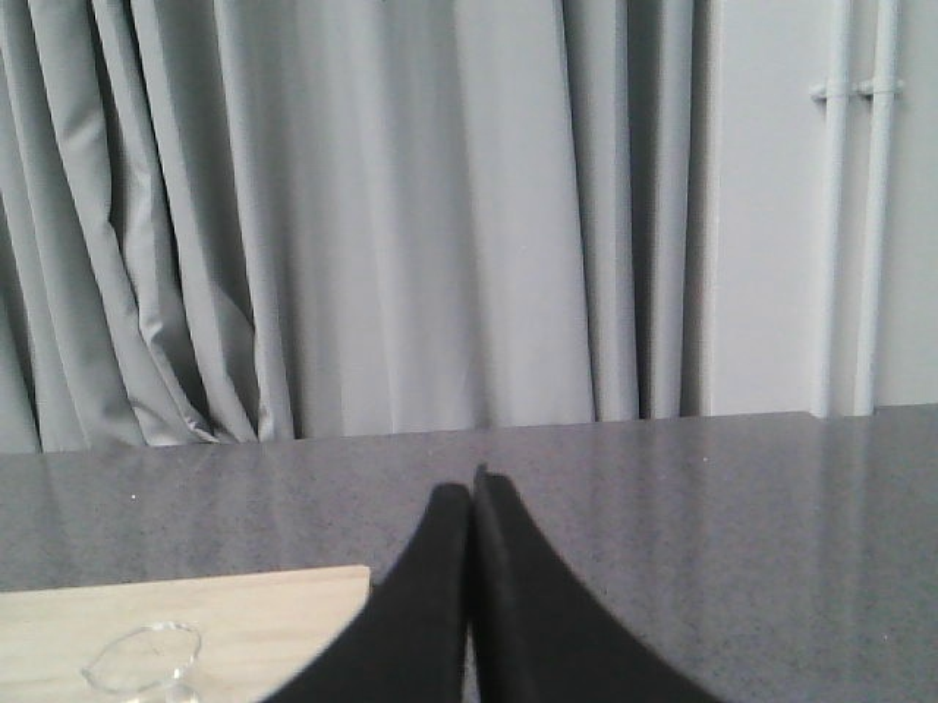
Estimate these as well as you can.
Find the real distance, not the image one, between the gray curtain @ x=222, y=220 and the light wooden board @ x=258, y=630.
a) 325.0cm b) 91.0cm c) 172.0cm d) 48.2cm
d) 48.2cm
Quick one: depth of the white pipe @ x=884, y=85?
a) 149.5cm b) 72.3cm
b) 72.3cm
